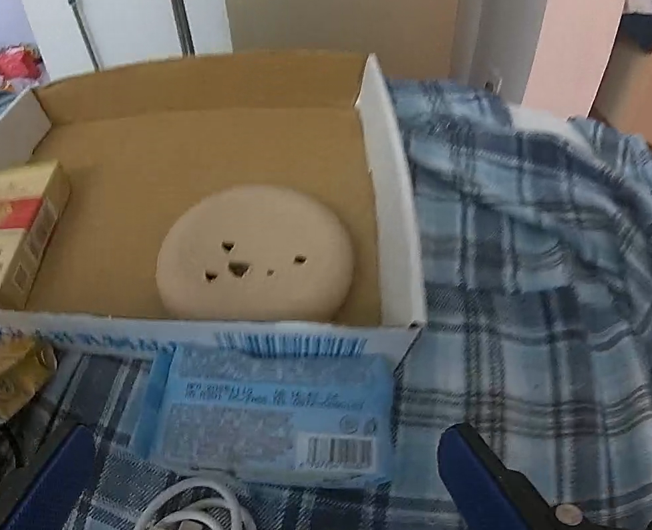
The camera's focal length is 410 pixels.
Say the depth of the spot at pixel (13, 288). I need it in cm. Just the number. 15
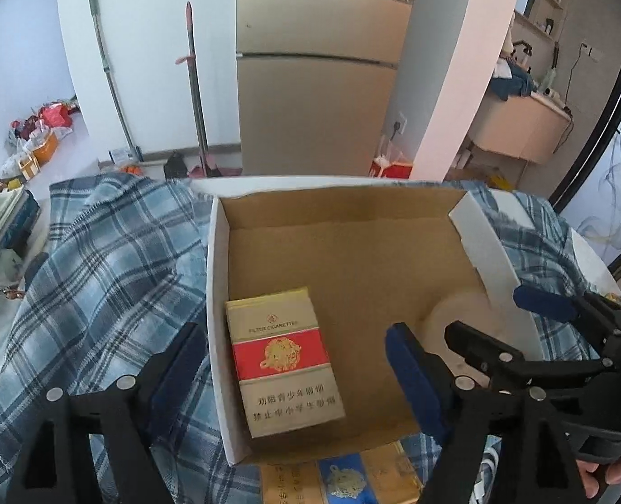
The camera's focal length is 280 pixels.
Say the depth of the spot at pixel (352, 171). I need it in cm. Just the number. 110
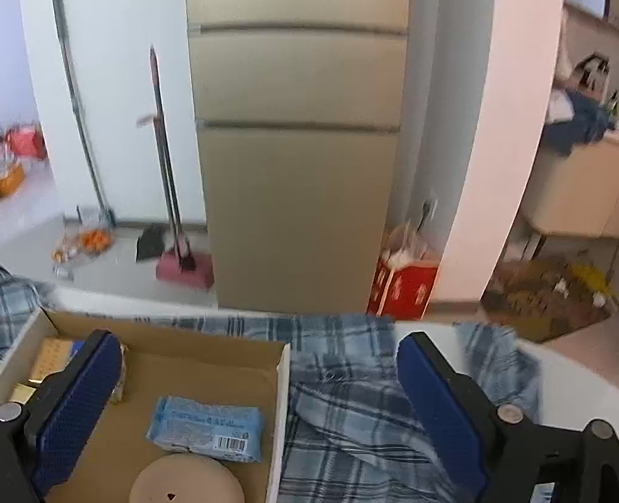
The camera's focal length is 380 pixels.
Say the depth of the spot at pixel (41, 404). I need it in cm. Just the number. 7
